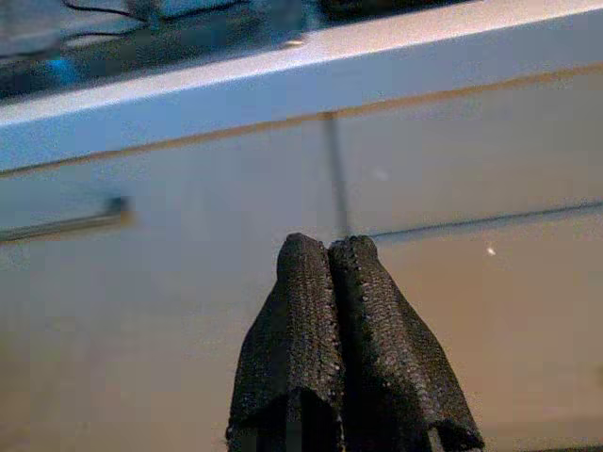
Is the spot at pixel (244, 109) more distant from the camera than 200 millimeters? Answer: Yes
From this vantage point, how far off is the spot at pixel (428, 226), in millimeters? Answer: Estimated at 354 millimeters.
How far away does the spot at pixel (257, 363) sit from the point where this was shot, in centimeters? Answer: Roughly 6.5 centimeters.
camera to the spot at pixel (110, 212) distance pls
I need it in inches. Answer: Looks like 13.3 inches.
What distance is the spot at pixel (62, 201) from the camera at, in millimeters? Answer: The spot at pixel (62, 201) sits about 334 millimeters away.
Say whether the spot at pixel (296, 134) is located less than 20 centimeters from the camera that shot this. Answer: No
